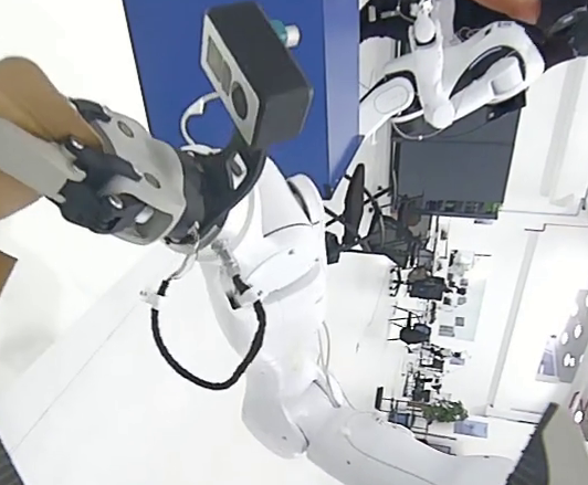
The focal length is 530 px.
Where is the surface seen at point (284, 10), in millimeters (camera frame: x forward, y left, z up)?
(1049, 18, 396)

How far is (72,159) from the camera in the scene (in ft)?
0.903

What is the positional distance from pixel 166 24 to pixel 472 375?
7.415 meters

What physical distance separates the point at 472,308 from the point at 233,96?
7.877 m

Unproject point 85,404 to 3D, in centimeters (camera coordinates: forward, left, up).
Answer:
(169.9, 71.1, -53.4)

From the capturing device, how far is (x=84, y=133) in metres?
0.285

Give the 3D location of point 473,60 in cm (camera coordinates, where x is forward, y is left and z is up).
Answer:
(242.2, -72.7, 72.3)

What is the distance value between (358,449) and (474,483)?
0.123 meters

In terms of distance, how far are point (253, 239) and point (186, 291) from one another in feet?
6.380

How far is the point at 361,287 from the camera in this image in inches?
227.02

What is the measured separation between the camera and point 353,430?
0.555 metres

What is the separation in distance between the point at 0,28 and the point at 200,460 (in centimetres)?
246.1

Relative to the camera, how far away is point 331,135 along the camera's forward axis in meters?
1.160

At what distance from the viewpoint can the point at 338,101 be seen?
1205 mm

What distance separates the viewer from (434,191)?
6.148 metres

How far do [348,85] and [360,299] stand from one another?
4.626 metres

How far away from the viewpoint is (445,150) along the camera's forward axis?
5.790 meters

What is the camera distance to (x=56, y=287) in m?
0.562
